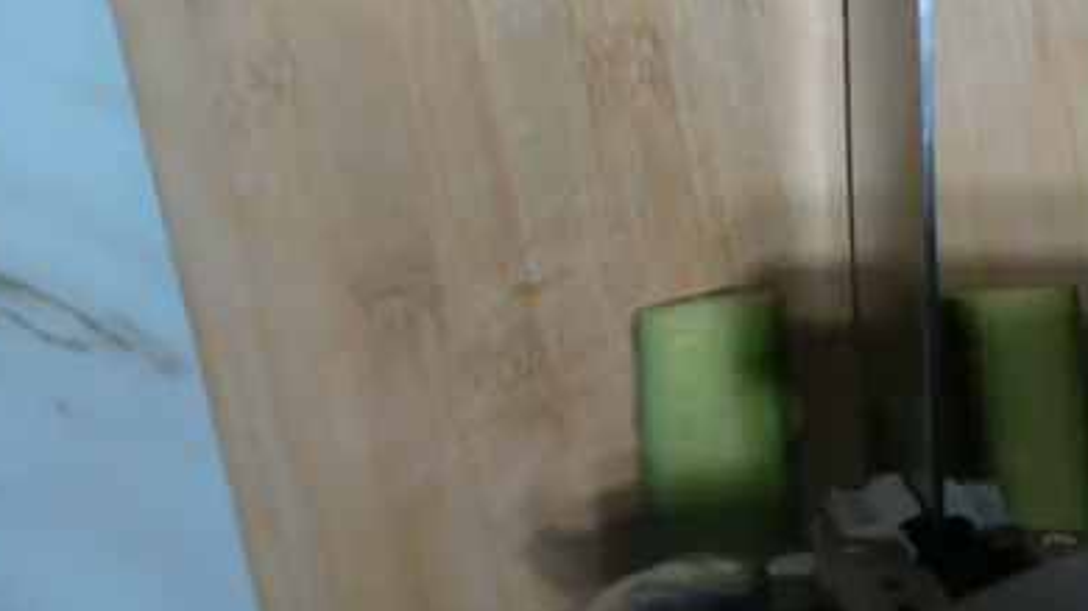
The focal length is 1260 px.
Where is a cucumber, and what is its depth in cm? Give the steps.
Location: (715, 436)
Edges: (640, 433), (787, 420)
Size in pixels = sqrt((787 - 640)^2 + (433 - 420)^2) = 148 px
True size: about 3.2 cm
Distance = focal length * true size / size in pixels = 1260 * 3.2 / 148 = 27.2 cm
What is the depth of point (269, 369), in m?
0.285
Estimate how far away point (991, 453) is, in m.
0.264
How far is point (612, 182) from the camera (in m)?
0.280
